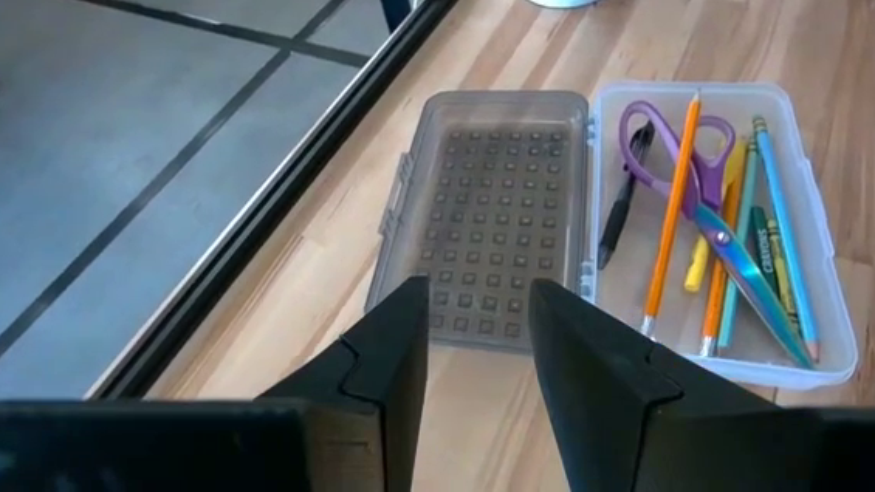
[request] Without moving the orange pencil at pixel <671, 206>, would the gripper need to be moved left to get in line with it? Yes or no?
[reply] No.
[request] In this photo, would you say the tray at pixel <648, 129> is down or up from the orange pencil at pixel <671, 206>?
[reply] up
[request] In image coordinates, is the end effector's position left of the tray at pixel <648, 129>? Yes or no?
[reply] Yes.
